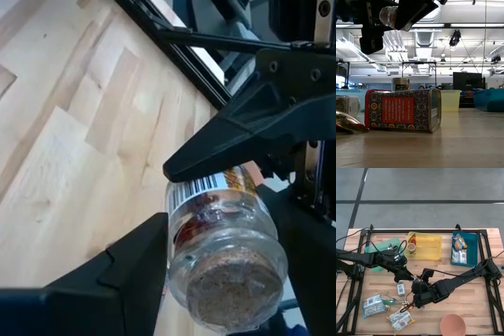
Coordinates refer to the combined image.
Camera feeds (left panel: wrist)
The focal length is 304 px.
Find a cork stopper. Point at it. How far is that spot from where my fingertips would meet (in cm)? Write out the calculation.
Where the fingertips would meet: at (225, 223), depth ≈ 11.0 cm
Cork stopper: at (235, 279), depth ≈ 8.0 cm
Forward = object depth - fingertip depth = 8.0 - 11.0 = -3.0 cm
Right of the fingertips ≈ 0.0 cm
Down from the fingertips ≈ 1.0 cm
Total distance = √(forward² + right² + down²) = √((-3.0)² + 0.0² + 1.0²) = 3.2 cm
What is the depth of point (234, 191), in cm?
10.4
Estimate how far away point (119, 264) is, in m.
0.067
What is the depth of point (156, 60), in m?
0.519
